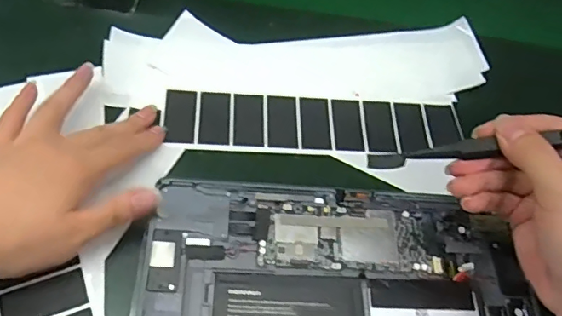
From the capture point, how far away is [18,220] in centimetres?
27.9

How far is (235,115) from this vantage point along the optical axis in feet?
1.334

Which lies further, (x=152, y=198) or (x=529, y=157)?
(x=152, y=198)

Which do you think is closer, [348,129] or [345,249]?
[345,249]

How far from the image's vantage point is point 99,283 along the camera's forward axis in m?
0.322

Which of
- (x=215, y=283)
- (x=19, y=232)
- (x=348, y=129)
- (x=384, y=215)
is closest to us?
(x=19, y=232)

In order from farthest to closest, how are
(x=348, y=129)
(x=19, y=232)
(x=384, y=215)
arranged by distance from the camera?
(x=348, y=129)
(x=384, y=215)
(x=19, y=232)

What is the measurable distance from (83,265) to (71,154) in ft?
0.235

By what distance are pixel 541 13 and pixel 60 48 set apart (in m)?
0.540

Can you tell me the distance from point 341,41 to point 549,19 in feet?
1.014

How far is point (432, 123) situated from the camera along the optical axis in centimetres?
42.8

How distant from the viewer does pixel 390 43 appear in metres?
0.464

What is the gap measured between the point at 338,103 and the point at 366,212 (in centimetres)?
10.9

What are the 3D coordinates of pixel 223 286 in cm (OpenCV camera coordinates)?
(-3.6, 8.0, 31.6)

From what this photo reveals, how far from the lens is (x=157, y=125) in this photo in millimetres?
385

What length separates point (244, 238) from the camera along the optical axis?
33.5 centimetres

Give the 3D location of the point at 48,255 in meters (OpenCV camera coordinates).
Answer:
(-0.135, 0.057, 0.295)

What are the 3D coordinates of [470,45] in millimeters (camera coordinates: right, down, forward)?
(174, -103, 468)

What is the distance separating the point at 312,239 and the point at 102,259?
0.453ft

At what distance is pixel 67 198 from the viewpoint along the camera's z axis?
30.0 centimetres

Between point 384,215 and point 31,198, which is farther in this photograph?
point 384,215

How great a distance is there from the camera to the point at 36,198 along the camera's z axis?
0.939 ft

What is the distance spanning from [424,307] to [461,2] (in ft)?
1.327
